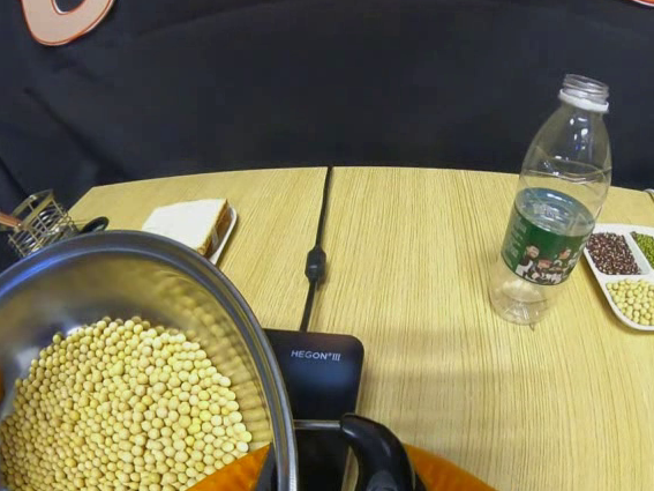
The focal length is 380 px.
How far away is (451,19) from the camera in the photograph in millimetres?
377

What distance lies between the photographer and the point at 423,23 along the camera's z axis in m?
0.392

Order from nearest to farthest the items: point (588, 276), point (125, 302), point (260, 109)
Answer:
point (125, 302) < point (588, 276) < point (260, 109)

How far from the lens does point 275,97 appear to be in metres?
0.512

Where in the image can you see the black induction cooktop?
[314,373]

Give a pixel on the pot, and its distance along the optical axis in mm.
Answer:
(84,292), 198 mm

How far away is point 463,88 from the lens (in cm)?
45.2

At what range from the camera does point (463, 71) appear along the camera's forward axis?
0.433 m

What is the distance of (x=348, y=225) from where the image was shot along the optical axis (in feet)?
1.173

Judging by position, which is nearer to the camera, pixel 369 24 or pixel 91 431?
pixel 91 431

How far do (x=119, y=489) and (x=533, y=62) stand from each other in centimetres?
63.3

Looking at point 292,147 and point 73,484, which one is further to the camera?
point 292,147

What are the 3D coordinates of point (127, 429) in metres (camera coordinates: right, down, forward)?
(-0.110, 0.109, 0.155)

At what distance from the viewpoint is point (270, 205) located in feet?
1.322

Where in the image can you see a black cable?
(316, 270)

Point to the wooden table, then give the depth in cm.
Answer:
(511, 408), 19.2 cm

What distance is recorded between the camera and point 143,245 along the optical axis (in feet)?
0.561

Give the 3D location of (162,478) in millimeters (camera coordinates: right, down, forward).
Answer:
(-83, 127, 134)

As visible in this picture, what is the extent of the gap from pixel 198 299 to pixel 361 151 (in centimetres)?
44.5

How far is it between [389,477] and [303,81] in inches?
20.91

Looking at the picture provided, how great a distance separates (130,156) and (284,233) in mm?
457

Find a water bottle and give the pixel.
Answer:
[551, 199]
